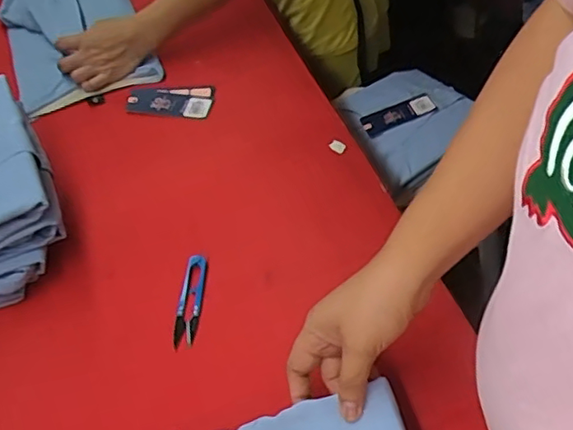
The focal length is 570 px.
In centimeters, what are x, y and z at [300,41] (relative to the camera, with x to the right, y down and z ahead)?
(2.8, -34.0, 112.0)

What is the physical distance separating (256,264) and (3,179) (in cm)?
26.8

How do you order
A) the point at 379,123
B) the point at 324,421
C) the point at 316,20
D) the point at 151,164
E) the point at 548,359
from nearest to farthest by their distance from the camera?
the point at 548,359
the point at 324,421
the point at 151,164
the point at 379,123
the point at 316,20

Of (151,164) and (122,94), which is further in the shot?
(122,94)

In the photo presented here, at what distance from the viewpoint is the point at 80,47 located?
0.826 m

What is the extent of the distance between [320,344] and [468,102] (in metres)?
0.605

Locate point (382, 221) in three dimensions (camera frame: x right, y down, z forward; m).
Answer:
(0.109, 0.007, 0.643)

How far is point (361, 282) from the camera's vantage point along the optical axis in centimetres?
44.2

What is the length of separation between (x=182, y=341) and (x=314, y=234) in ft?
0.603

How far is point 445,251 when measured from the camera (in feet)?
1.421

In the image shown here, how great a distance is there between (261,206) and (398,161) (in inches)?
11.90

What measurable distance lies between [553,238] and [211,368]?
39.1cm

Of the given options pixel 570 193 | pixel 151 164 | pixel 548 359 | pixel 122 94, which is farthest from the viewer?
pixel 122 94

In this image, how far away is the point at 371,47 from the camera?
46.08 inches

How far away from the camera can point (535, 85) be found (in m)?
0.409

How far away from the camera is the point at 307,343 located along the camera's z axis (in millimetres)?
471

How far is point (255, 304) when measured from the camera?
591 millimetres

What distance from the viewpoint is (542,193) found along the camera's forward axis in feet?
0.805

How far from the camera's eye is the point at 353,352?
1.435ft

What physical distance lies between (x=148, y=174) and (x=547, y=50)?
0.467 m

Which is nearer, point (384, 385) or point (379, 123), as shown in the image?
point (384, 385)

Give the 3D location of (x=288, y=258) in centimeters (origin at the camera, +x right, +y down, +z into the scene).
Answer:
(0.2, 4.7, 62.5)

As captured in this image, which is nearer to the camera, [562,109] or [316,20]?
[562,109]
